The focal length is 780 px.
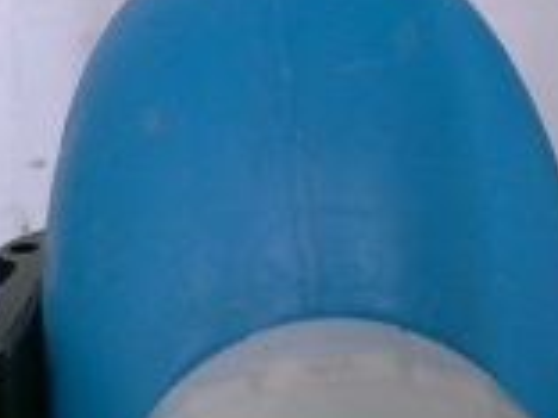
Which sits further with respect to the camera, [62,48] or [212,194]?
[62,48]

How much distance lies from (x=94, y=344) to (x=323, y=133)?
33 millimetres

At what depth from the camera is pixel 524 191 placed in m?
0.09

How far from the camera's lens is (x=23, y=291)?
0.303ft

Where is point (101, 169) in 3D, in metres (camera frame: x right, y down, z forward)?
(-0.020, -0.004, 0.087)

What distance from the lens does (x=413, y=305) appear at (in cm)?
7.8

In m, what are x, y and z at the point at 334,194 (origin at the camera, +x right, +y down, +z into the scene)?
(0.006, -0.001, 0.081)

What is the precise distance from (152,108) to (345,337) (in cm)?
3.5

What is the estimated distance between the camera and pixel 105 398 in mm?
79

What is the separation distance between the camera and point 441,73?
0.09m

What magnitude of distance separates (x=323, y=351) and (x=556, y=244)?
3.4 cm

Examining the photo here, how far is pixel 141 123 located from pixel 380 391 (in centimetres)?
4.2

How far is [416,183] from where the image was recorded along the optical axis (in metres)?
0.08

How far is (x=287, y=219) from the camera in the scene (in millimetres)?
80

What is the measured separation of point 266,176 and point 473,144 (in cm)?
2.3

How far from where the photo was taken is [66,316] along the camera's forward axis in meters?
0.08

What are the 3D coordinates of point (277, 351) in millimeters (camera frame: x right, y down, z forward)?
(0, 13, 69)

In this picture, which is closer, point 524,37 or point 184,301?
point 184,301

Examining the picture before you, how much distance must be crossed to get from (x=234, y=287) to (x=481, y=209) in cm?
2.8

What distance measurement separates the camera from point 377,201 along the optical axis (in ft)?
0.27
